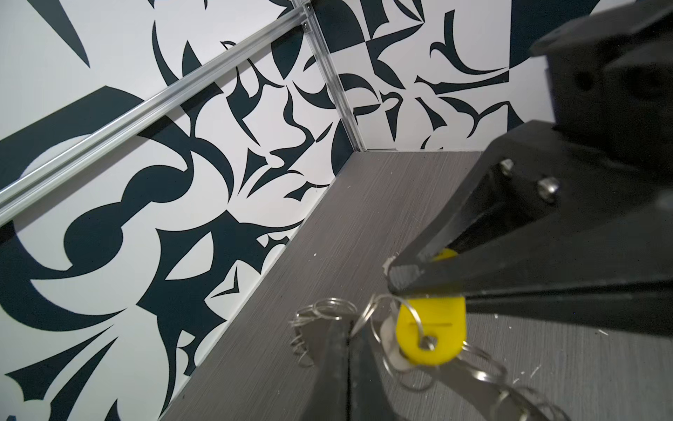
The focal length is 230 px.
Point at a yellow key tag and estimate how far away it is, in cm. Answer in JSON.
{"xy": [440, 312], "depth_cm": 8.1}
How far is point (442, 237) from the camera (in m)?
0.097
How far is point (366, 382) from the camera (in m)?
0.064
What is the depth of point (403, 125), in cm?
75.0
